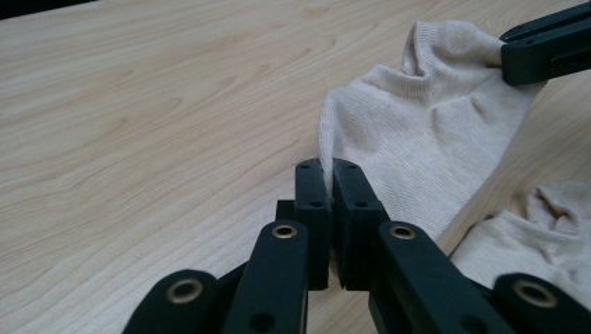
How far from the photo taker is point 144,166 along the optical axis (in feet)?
0.65

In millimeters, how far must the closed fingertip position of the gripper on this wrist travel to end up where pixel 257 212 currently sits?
74

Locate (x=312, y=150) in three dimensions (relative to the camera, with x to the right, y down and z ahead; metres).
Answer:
(0.012, -0.011, 0.210)

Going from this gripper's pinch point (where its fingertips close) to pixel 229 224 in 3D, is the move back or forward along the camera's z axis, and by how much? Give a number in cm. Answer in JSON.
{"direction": "forward", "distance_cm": 5.9}

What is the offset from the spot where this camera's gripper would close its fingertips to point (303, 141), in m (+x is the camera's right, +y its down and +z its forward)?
(-0.004, -0.026, 0.102)

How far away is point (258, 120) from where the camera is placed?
22.9cm

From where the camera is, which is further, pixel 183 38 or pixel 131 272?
pixel 183 38

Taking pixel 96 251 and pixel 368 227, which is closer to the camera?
pixel 368 227

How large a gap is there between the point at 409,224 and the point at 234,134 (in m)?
0.17

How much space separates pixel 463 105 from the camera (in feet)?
0.54

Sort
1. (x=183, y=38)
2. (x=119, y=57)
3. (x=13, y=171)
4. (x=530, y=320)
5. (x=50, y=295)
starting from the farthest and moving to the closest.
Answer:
(x=183, y=38) → (x=119, y=57) → (x=13, y=171) → (x=50, y=295) → (x=530, y=320)

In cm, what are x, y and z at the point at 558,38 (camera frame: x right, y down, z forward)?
(11.5, -5.7, 13.2)

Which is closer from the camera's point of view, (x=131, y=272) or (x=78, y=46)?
(x=131, y=272)

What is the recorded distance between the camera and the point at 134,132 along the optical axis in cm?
21.8

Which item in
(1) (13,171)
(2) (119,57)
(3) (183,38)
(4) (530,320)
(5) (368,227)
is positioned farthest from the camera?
(3) (183,38)

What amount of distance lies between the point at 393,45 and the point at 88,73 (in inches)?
11.33

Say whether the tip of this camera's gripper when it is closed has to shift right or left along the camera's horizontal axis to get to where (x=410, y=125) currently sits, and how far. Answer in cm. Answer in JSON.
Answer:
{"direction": "right", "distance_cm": 4.9}

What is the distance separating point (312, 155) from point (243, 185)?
52mm

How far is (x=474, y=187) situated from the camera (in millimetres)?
133

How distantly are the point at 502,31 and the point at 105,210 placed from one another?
0.41 metres

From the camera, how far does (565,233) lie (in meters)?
0.16

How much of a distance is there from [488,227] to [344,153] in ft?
0.33

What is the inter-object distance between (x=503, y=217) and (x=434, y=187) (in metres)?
0.07

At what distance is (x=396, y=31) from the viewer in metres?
0.33

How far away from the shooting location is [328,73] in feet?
0.89

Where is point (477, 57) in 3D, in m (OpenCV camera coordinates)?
(0.100, -0.061, 0.166)

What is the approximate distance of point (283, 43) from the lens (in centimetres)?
30.3
